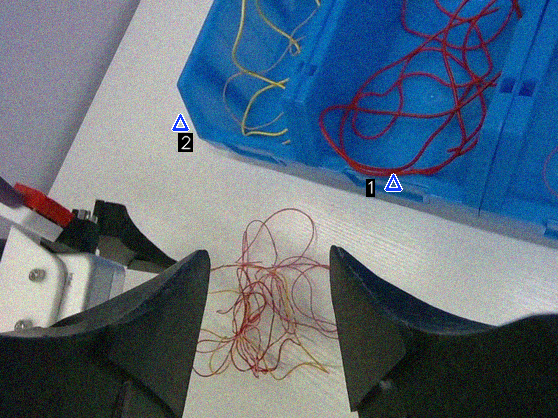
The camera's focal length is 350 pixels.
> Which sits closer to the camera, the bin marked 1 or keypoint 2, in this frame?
The bin marked 1
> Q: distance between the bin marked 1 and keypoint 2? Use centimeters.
34.8 centimeters
